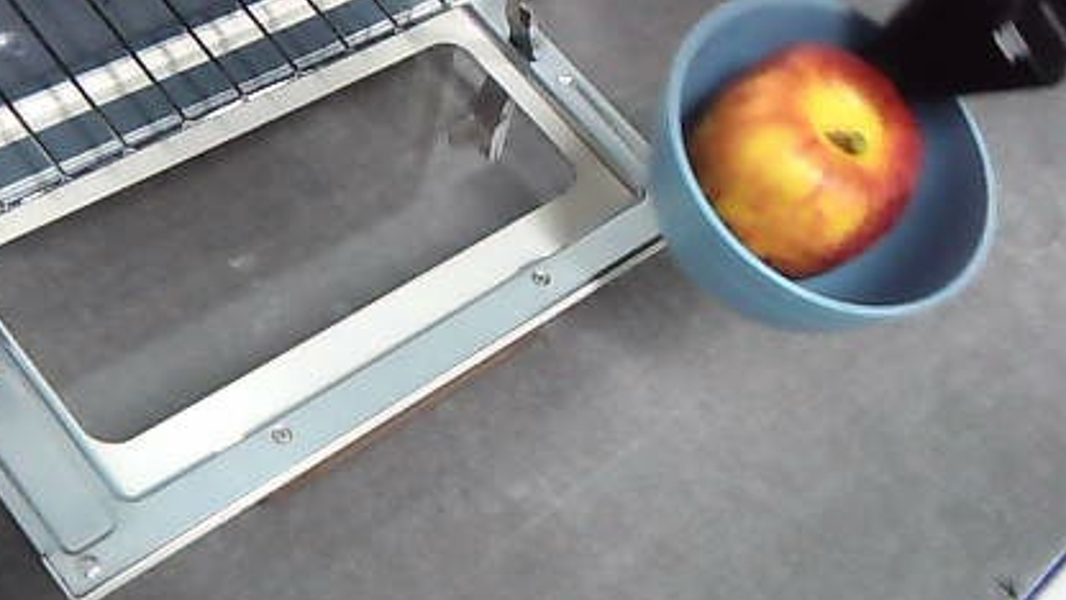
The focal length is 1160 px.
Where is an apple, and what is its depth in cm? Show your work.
Position in the image: (803, 150)
Endpoints: (751, 72), (871, 242)
Apparent span = sqrt((871 - 751)**2 + (242 - 72)**2) = 208 px
Real span ~ 7.6 cm
Distance = focal length * real span / apparent span = 1160 * 7.6 / 208 = 42.4 cm
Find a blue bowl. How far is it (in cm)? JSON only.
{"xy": [934, 247], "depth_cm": 44.1}
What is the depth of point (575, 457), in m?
0.466
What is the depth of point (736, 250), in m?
0.397
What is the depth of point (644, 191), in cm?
47.9
